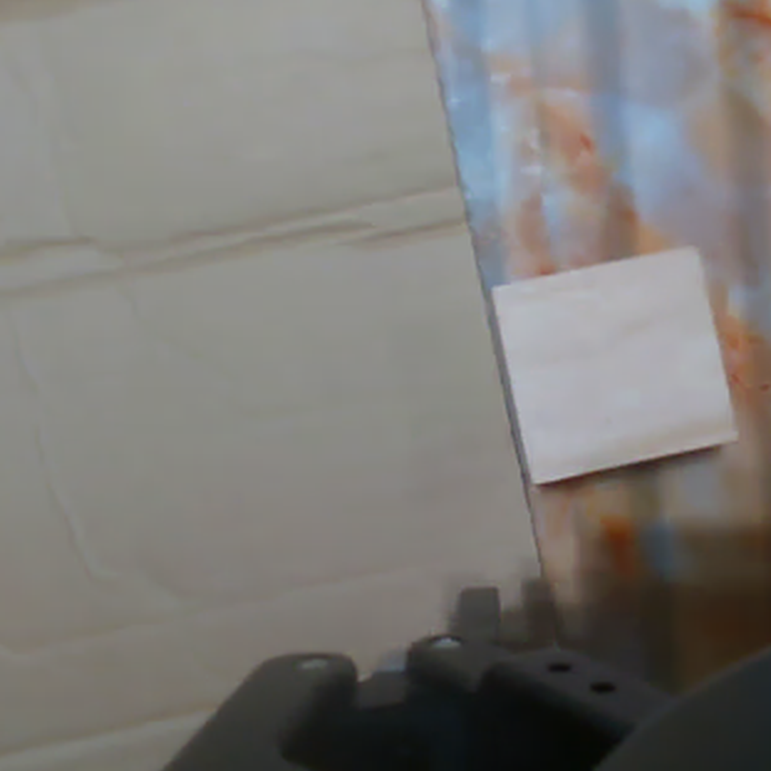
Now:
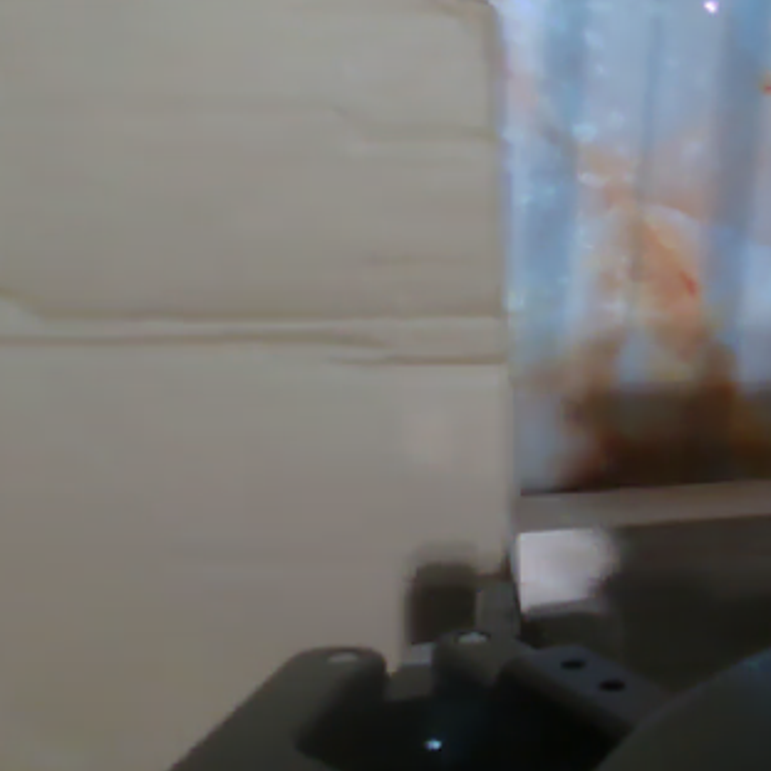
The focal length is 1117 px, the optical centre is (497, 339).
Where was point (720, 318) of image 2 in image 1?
[616, 164]
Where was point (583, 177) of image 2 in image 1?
[493, 77]
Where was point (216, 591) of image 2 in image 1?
[282, 434]
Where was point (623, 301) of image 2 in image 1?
[539, 164]
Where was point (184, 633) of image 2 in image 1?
[264, 471]
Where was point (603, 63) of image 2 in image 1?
out of view
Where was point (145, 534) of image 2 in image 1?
[221, 400]
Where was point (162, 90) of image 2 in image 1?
[179, 66]
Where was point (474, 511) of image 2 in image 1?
[464, 336]
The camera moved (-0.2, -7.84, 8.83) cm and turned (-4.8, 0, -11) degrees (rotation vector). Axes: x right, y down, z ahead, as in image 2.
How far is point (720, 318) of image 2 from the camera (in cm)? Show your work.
Match in image 1: (616, 164)
Lens distortion: small
Corrected for the turn = (616, 164) rotated by (4.8, 0, 11) degrees = (659, 94)
Parallax in y = 94 - 318 = -224 px
Pixels from centre = 94 - 339 = -245 px
Depth = (focal length * move down - pixels from centre * move ahead) / parallax = (1117 * (-7.84) - (-245) * 8.83) / (-224) = (-8757.28 - (-2163.35)) / (-224) = -6593.93 / (-224) = 29.4 cm
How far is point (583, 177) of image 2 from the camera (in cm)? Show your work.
Match in image 1: (493, 77)
Lens distortion: small
Corrected for the turn = (493, 77) rotated by (4.8, 0, 11) degrees = (553, -19)
Parallax in y = -19 - 177 = -196 px
Pixels from centre = -19 - 339 = -358 px
Depth = (focal length * move down - pixels from centre * move ahead) / parallax = (1117 * (-7.84) - (-358) * 8.83) / (-196) = (-8757.28 - (-3161.14)) / (-196) = -5596.14 / (-196) = 28.6 cm
